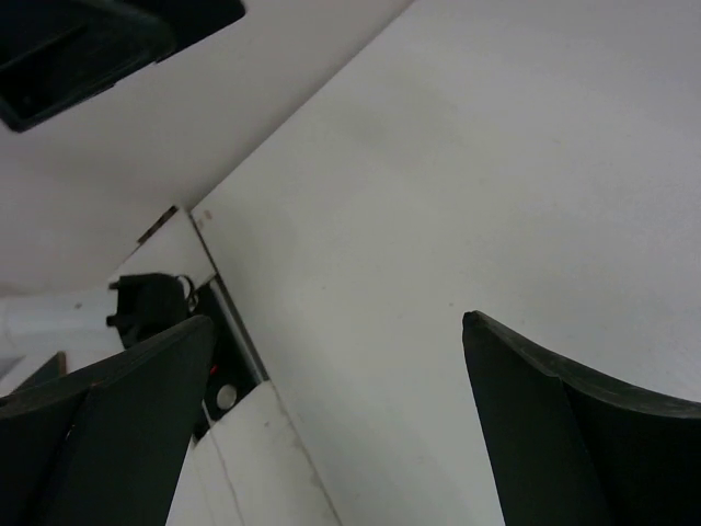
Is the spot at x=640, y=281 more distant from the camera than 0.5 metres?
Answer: Nope
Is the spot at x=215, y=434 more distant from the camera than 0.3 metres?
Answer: Yep
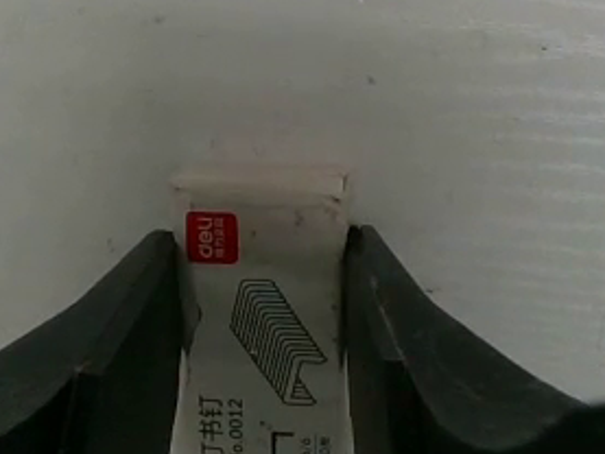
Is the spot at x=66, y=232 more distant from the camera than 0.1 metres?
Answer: Yep
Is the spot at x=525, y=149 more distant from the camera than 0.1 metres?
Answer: Yep
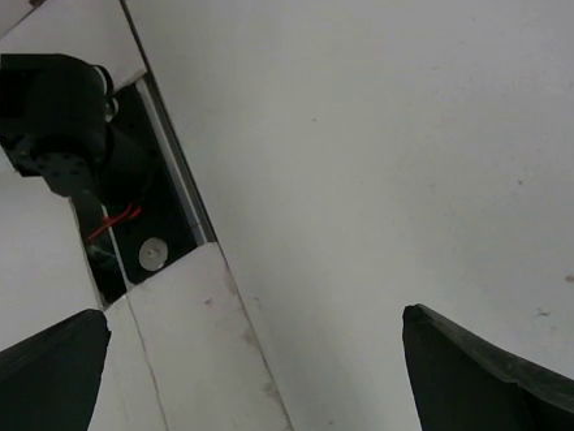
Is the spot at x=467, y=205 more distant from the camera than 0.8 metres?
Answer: Nope
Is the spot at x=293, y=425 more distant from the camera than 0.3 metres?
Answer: Yep
